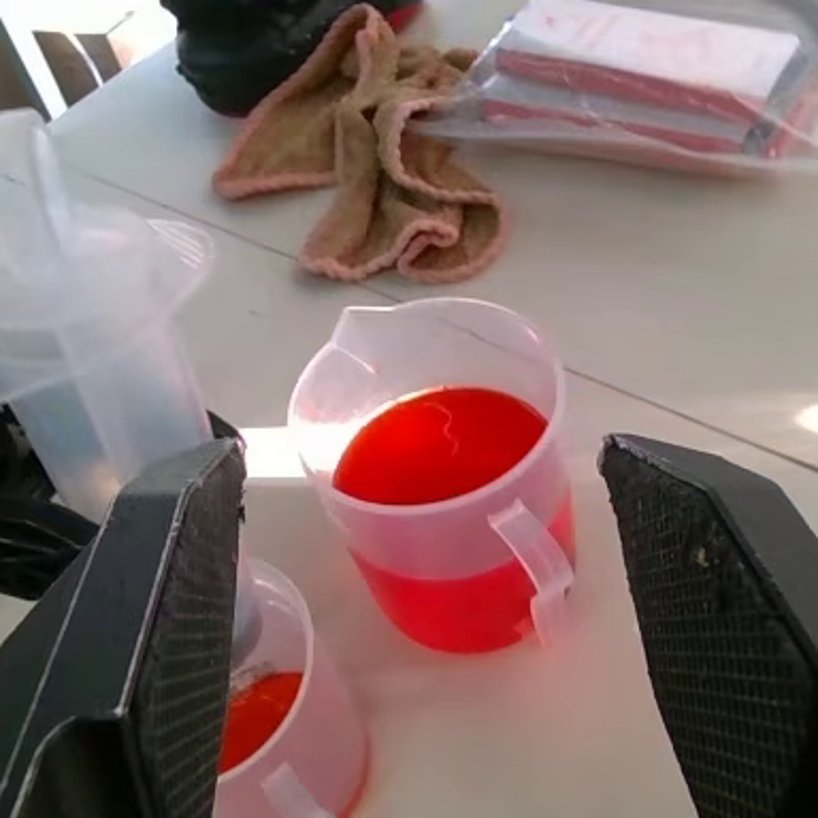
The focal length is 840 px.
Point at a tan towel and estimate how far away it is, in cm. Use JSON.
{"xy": [412, 211], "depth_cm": 50.0}
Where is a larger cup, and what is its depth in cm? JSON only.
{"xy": [467, 569], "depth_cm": 27.6}
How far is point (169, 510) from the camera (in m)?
0.08
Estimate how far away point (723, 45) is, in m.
0.46
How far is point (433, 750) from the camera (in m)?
0.30
